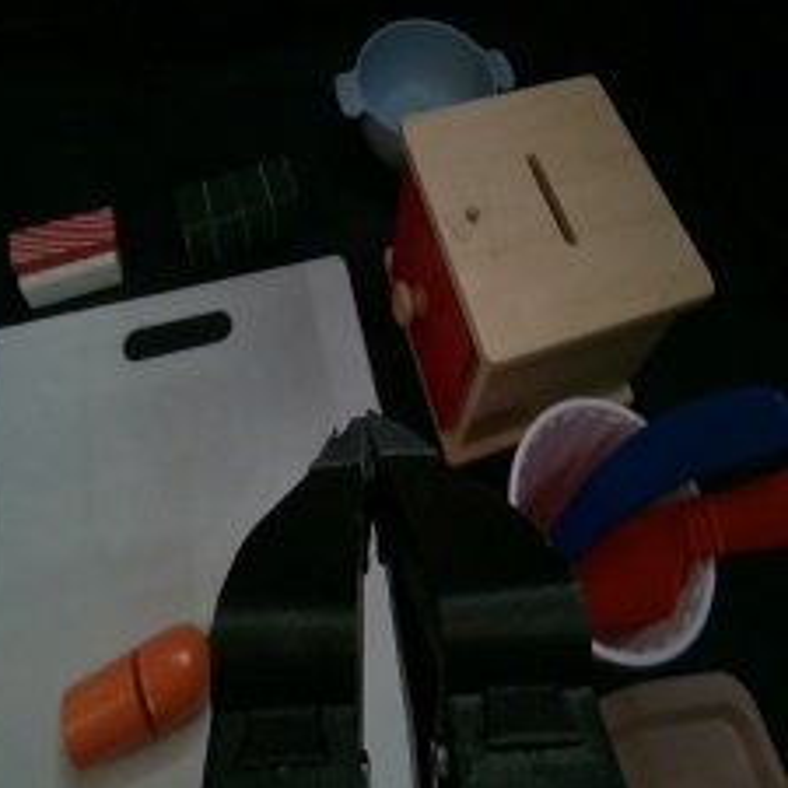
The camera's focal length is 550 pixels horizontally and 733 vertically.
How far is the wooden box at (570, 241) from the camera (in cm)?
33.3
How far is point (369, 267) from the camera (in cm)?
45.9
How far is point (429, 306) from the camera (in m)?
0.370
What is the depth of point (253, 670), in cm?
7.1
